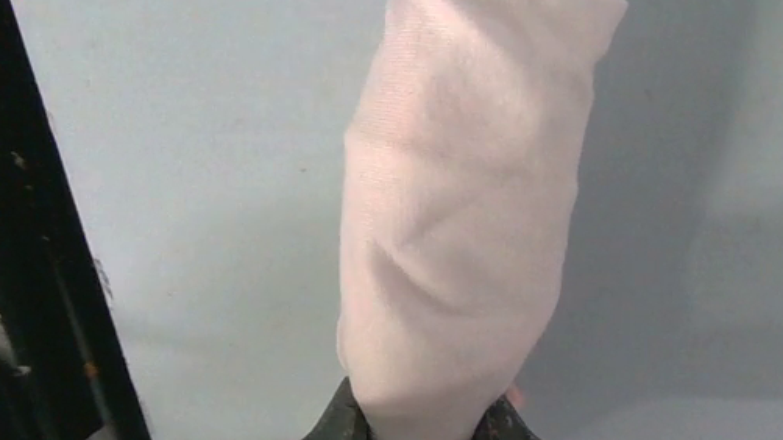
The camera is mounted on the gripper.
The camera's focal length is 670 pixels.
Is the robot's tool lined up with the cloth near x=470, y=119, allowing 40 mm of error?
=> no
